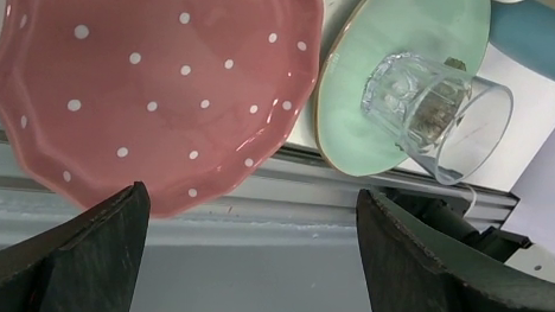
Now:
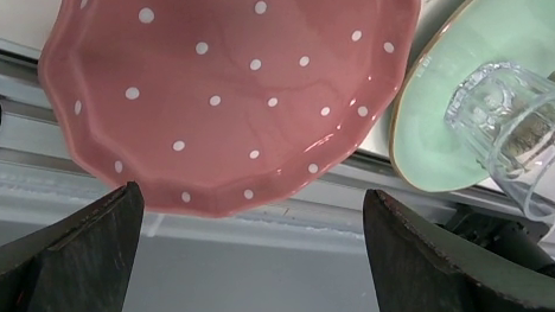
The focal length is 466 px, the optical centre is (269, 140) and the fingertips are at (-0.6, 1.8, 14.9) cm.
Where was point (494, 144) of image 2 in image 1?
[404, 124]
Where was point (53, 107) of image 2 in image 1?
[1, 122]
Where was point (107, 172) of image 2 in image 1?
[57, 182]
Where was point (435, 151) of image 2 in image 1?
[357, 139]
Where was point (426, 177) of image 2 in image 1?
[352, 164]
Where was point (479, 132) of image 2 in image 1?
[394, 117]
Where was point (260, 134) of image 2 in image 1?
[196, 135]
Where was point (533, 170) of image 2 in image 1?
[439, 144]
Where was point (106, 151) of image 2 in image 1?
[54, 162]
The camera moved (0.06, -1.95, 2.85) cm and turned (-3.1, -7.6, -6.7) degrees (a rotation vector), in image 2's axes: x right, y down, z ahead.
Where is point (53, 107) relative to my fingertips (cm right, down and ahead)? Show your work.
Same point in image 1: (1, 122)
Lens distortion: small
Corrected for the turn = (1, 122) rotated by (3.1, 7.6, 6.7) degrees = (82, 73)
Parallax in y = 73 - 107 = -34 px
Pixels from centre = 73 - 140 = -67 px
Depth = (focal length * move down - pixels from centre * move ahead) / parallax = (466 * (-1.95) - (-67) * 2.85) / (-34) = (-908.7 - (-190.95)) / (-34) = -717.75 / (-34) = 21.1 cm
Right of the camera = (x - centre x) * depth / focal length = (53 - 269) * 21.1 / 466 = -9.8 cm
Down from the camera = (y - centre y) * depth / focal length = (107 - 140) * 21.1 / 466 = -1.5 cm
Offset = (right, down, depth) - fingertips = (-9.8, -1.5, 21.1) - (-0.6, 1.8, 14.9) = (-9.2, -3.3, 6.2) cm
Would closing now pinch that exact spot? no
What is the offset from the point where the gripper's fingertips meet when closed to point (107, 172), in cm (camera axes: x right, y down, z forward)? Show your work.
Same point in image 1: (57, 182)
Lens distortion: small
Corrected for the turn = (57, 182) rotated by (3.1, 7.6, 6.7) degrees = (126, 135)
Parallax in y = 135 - 172 = -37 px
Pixels from centre = 135 - 140 = -5 px
Depth = (focal length * move down - pixels from centre * move ahead) / parallax = (466 * (-1.95) - (-5) * 2.85) / (-37) = (-908.7 - (-14.25)) / (-37) = -894.45 / (-37) = 24.2 cm
Right of the camera = (x - centre x) * depth / focal length = (107 - 269) * 24.2 / 466 = -8.4 cm
Down from the camera = (y - centre y) * depth / focal length = (172 - 140) * 24.2 / 466 = 1.7 cm
Offset = (right, down, depth) - fingertips = (-8.4, 1.7, 24.2) - (-0.6, 1.8, 14.9) = (-7.8, -0.1, 9.3) cm
Would closing now pinch that exact spot? no
